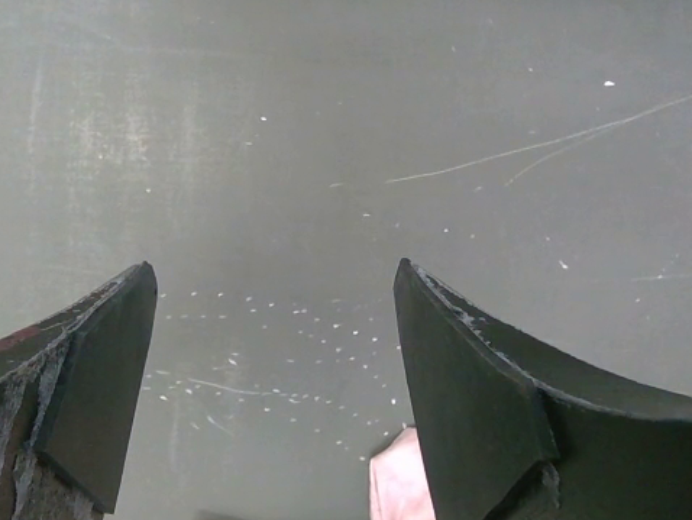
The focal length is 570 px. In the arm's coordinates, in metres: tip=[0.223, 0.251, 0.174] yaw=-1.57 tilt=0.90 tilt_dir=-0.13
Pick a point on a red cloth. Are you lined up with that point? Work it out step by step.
Red cloth: at (400, 497)
Going straight down, the gripper lands at: (229, 242)
Offset right in the image ≈ 0.093 m
Offset up in the image ≈ -0.139 m
Image right, in the arm's axes = (cos(yaw), sin(yaw)) = (cos(-1.57), sin(-1.57)) = (0.001, -1.000)
Image up, in the arm's axes = (-sin(yaw), cos(yaw)) = (1.000, 0.001)
Move = offset right × image right + offset up × image up = 0.093 × (0.001, -1.000) + (-0.139) × (1.000, 0.001) = (-0.139, -0.093) m
New position = tip + move = (0.223, 0.251) + (-0.139, -0.093) = (0.084, 0.158) m
Distance to move = √((-0.139)² + (-0.093)²) = 0.167 m
Lined up (within 0.02 m)? 0.167 ≥ 0.02, so no
